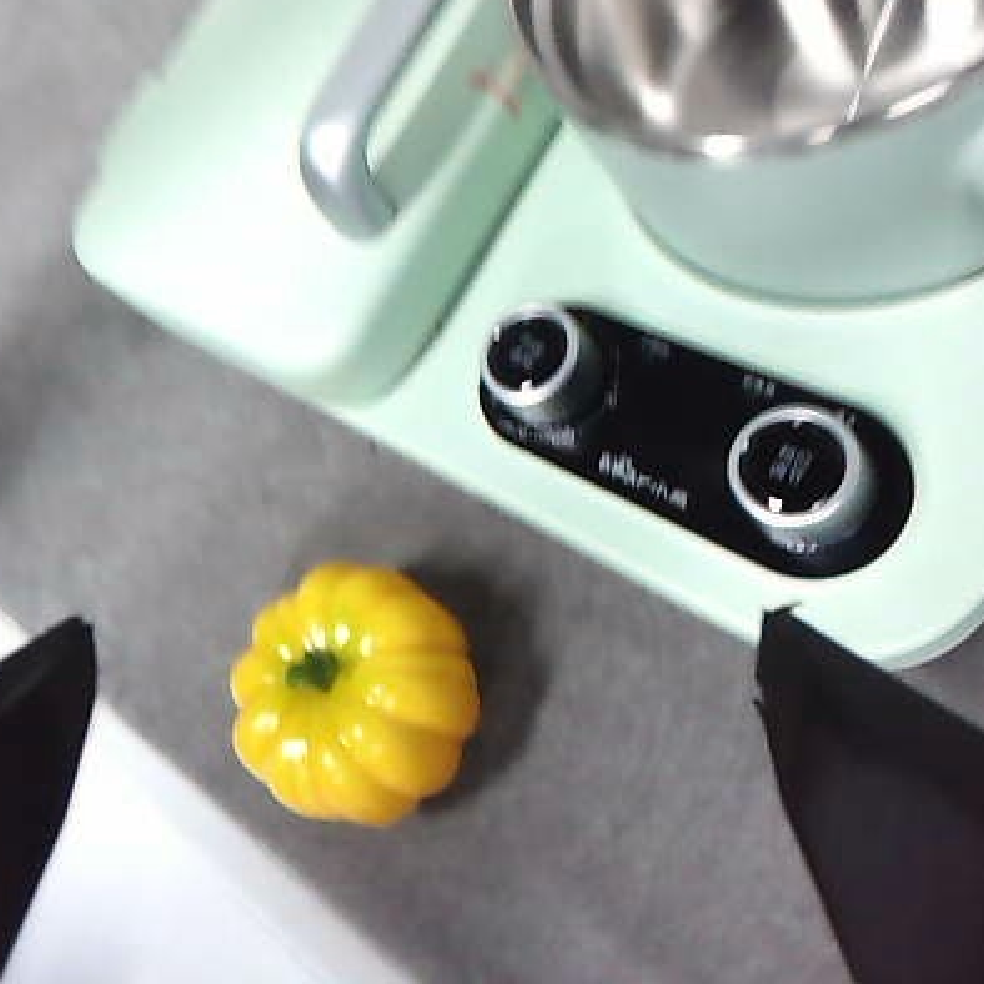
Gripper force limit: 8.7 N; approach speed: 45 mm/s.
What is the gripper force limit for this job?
The gripper force limit is 8.7 N.

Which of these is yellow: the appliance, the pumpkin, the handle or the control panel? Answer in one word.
Pumpkin

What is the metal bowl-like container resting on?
It is resting on the mint green appliance.

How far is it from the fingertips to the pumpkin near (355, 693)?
0.237m

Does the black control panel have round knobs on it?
Yes, the black control panel has round knobs on it.

